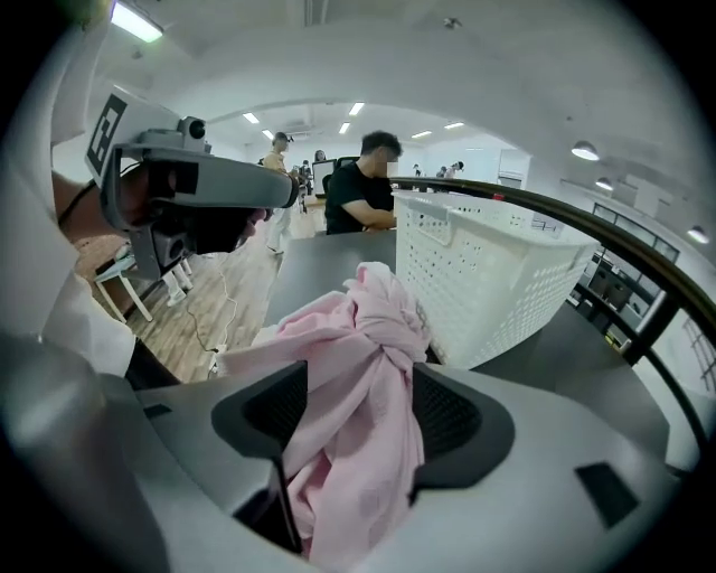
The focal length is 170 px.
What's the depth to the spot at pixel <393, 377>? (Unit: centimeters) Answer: 16.0 cm.
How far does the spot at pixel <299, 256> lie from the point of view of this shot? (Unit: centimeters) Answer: 53.7 cm.
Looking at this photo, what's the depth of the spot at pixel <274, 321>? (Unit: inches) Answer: 11.8 in.
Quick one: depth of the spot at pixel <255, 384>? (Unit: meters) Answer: 0.056 m.
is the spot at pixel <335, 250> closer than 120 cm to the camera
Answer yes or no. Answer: Yes.
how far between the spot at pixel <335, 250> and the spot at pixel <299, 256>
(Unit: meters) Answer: 0.127 m.
